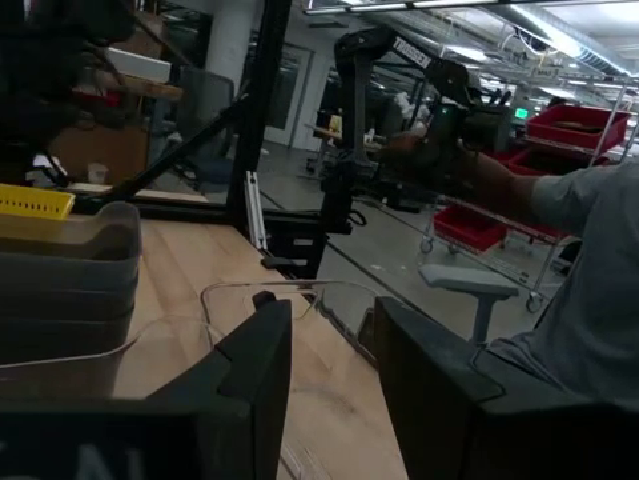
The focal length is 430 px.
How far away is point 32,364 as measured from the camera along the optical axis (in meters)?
0.277

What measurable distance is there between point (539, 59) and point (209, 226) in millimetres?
5011

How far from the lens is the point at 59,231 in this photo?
0.396 meters

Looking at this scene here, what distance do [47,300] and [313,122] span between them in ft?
15.308

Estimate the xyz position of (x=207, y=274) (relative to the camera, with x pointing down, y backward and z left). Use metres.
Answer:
(0.050, -0.627, 0.166)

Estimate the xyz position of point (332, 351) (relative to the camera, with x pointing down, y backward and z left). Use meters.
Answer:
(0.129, -0.501, -0.014)

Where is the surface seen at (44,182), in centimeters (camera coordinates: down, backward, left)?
(-9.9, -70.7, 46.8)

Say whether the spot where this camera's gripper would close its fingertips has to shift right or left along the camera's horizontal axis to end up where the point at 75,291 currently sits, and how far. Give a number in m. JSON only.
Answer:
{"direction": "left", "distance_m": 0.164}

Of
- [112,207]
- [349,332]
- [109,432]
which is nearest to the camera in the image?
[109,432]

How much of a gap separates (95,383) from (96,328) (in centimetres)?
4.8

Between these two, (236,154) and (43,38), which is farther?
(236,154)

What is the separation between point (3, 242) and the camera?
376 millimetres

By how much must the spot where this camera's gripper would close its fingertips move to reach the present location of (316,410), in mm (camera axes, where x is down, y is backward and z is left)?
(137, -288, 8)

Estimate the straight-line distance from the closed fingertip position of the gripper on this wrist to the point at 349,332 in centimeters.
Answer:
45.5

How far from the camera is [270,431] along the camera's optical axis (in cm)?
7.4

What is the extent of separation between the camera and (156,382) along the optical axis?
0.366 metres

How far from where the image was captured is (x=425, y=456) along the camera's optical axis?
0.251ft

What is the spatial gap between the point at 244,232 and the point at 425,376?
797mm

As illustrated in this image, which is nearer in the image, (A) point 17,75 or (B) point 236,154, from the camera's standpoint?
(A) point 17,75

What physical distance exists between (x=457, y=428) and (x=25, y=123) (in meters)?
0.537

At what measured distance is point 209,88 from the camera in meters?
3.357

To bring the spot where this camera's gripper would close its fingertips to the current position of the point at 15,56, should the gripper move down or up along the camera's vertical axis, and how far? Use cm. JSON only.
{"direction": "up", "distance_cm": 20.4}

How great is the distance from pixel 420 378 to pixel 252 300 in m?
0.503

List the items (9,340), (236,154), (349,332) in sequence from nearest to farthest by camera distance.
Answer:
(9,340)
(349,332)
(236,154)

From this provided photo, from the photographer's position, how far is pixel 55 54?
41.8 cm

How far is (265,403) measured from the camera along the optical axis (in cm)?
6.8
